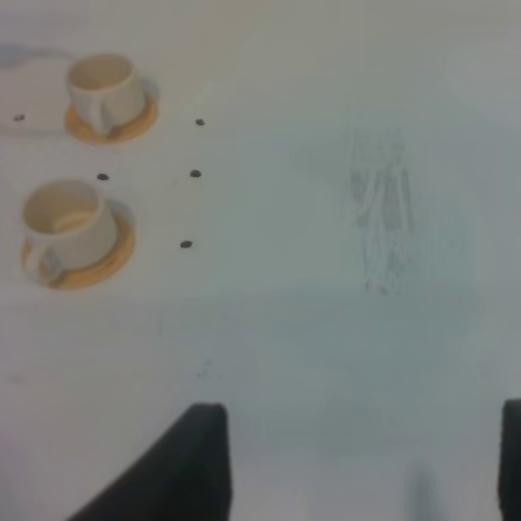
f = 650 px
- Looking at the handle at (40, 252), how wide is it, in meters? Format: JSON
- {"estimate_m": 0.02}
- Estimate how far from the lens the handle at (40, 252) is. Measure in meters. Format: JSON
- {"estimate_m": 0.41}
